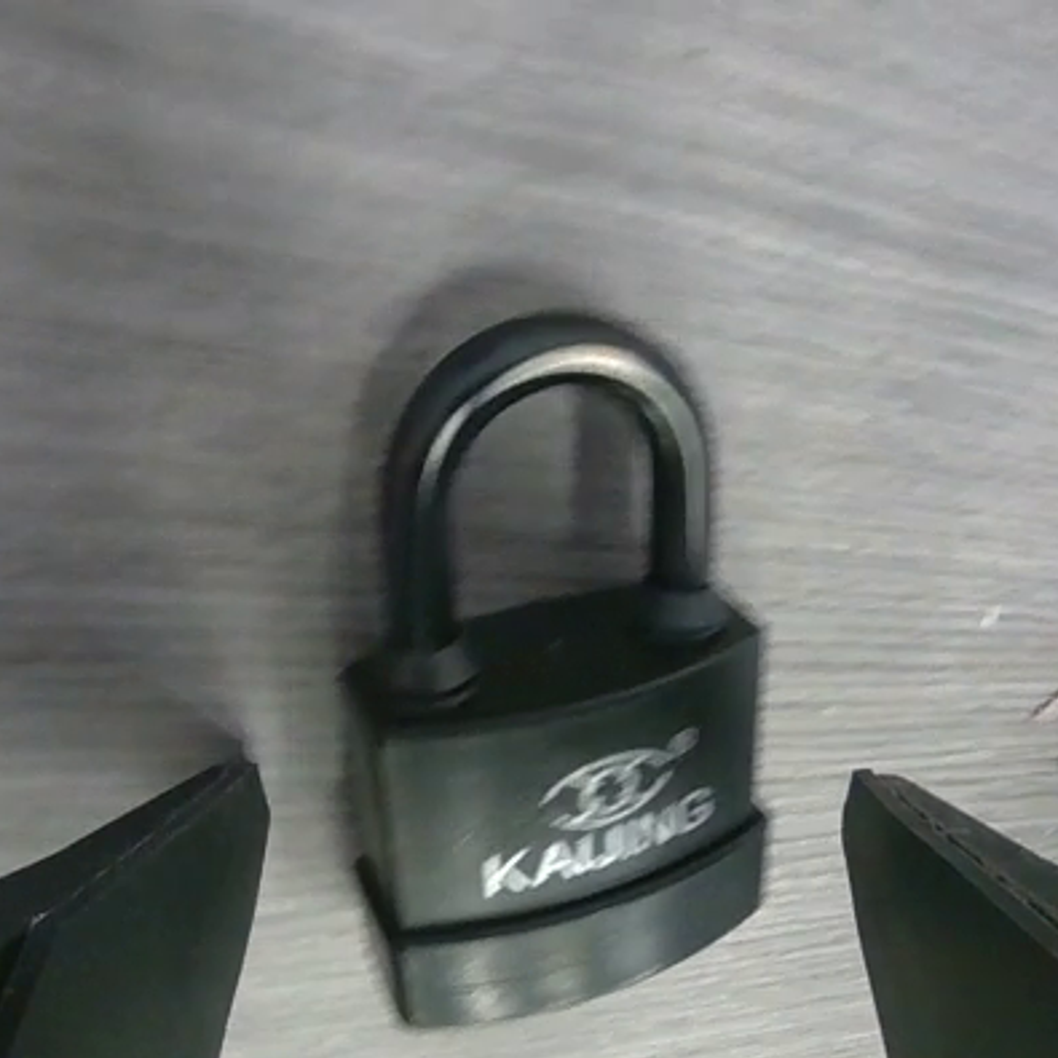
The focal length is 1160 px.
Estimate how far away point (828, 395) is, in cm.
15.9
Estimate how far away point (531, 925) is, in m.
0.145
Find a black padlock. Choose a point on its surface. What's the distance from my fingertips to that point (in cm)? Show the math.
Where the fingertips would meet: at (545, 788), depth ≈ 14.9 cm
Black padlock: at (550, 716), depth ≈ 13.5 cm
Forward = object depth - fingertip depth = 13.5 - 14.9 = -1.4 cm
Right of the fingertips ≈ 0.1 cm
Down from the fingertips ≈ -1.0 cm
Straight-line distance = √(forward² + right² + down²) = √((-1.4)² + 0.1² + (-1.0)²) = 1.7 cm
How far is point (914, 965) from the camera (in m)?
0.117
